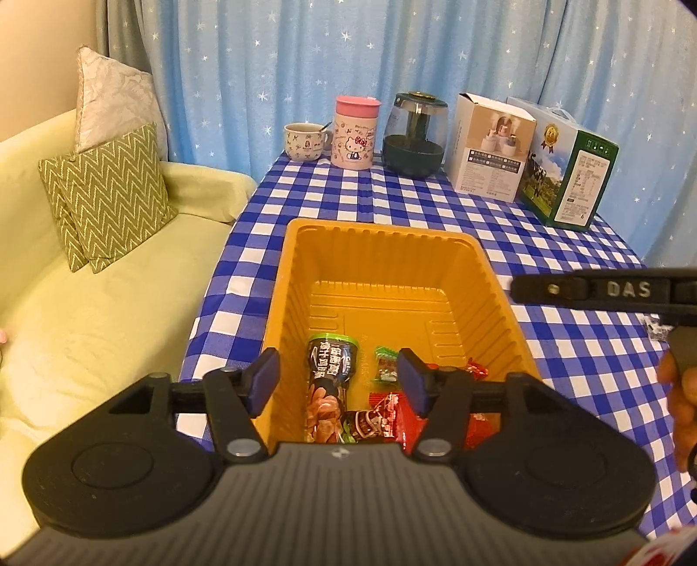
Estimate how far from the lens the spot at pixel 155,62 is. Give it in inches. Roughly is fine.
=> 34 in
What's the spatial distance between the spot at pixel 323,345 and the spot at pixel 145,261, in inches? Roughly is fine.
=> 33 in
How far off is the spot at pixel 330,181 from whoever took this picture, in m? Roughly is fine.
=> 0.57 m
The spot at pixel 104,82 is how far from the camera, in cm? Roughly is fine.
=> 73 cm
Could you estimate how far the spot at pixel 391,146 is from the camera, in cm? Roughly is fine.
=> 61 cm
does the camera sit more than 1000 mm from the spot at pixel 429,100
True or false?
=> false
